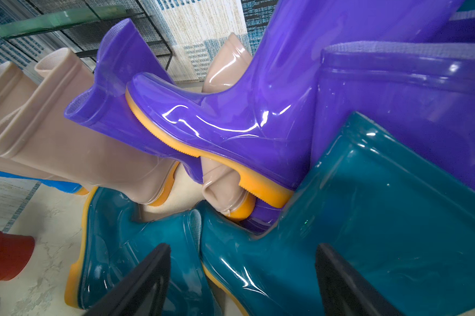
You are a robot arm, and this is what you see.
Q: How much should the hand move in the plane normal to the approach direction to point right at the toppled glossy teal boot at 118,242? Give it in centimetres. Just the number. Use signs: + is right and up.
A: [-24.0, -21.2]
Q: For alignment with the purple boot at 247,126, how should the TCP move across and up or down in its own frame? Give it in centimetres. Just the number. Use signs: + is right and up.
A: [0.3, 2.3]
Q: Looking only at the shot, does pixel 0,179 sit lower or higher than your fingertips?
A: higher
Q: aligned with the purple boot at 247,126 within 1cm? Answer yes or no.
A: no
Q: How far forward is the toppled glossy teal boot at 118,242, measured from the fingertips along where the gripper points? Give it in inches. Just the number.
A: 6.9
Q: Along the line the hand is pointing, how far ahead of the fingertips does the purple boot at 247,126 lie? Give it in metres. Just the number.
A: 0.123
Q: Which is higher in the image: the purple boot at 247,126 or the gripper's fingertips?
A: the purple boot at 247,126
